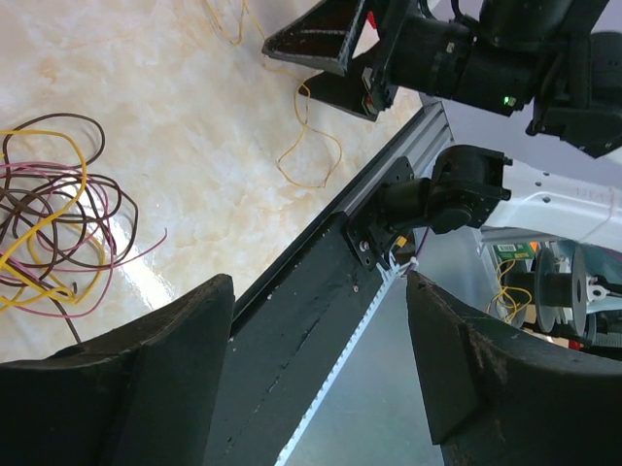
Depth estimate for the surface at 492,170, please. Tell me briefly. 39.8 centimeters.
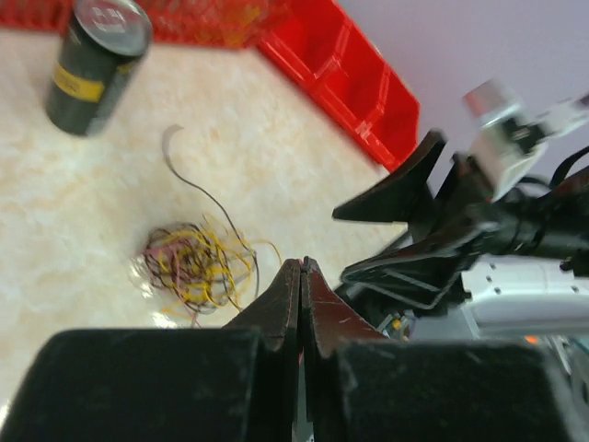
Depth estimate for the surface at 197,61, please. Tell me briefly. 49.8 centimeters.
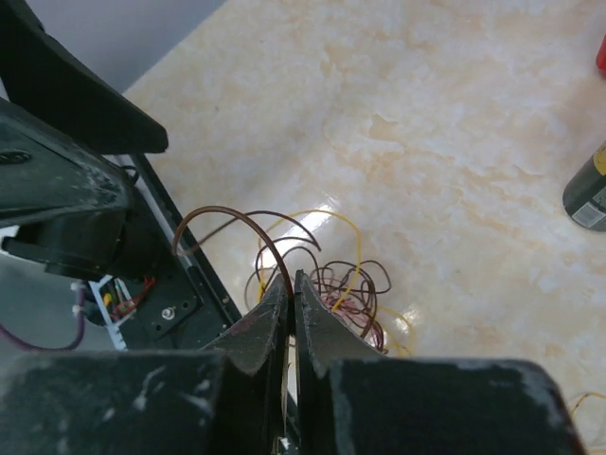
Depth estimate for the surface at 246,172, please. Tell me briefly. 44.1 centimeters.
